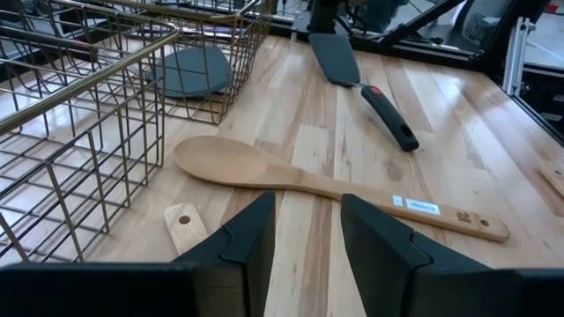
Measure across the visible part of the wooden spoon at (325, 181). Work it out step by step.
Real span ≈ 32.3 cm
Endpoints: (174, 150), (500, 219)
Apparent span = √((500 - 174)² + (219 - 150)²) = 333 px
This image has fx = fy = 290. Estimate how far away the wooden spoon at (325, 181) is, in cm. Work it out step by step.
Depth = focal length · real span / apparent span = 290 · 32.3 / 333 = 28.1 cm
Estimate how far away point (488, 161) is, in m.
0.36
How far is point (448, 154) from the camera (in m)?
0.36
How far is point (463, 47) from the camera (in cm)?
64.4
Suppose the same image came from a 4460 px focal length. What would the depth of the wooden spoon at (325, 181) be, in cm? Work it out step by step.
Depth = focal length · real span / apparent span = 4460 · 32.3 / 333 = 432.6 cm
